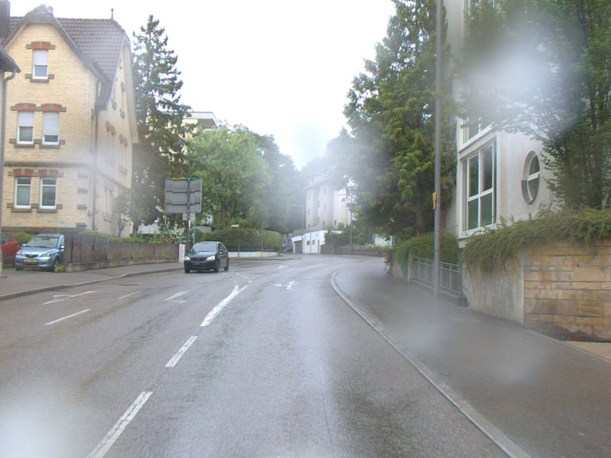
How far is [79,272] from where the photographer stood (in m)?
31.0

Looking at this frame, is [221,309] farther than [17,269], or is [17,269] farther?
[17,269]

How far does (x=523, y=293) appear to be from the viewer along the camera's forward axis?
13406mm

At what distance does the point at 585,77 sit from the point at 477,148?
32.5 ft

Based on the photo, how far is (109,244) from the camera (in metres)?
35.3

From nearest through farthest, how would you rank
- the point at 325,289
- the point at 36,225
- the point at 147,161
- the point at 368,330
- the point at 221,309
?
the point at 368,330 < the point at 221,309 < the point at 325,289 < the point at 36,225 < the point at 147,161

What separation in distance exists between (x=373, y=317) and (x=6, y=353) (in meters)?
7.31

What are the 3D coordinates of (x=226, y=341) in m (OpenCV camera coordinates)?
(-1.22, 1.64, 11.59)

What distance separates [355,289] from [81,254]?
45.9 feet

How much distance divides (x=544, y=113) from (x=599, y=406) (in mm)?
9135

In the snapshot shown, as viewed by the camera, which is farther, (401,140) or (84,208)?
(84,208)

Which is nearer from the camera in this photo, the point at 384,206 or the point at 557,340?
the point at 557,340

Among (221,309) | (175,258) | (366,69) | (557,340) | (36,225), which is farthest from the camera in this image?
(175,258)

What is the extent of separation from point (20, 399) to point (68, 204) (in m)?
31.0

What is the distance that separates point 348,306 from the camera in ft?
58.9

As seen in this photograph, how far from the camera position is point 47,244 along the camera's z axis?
32.5 metres

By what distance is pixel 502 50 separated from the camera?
14.9 m

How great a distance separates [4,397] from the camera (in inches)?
284

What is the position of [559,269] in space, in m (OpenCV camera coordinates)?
(4.20, 0.64, 12.75)

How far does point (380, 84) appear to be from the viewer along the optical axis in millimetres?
28324

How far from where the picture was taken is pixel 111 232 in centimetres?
4192

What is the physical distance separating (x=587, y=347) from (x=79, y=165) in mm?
30039

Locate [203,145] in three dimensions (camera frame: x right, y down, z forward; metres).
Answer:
(-9.14, -7.10, 67.52)
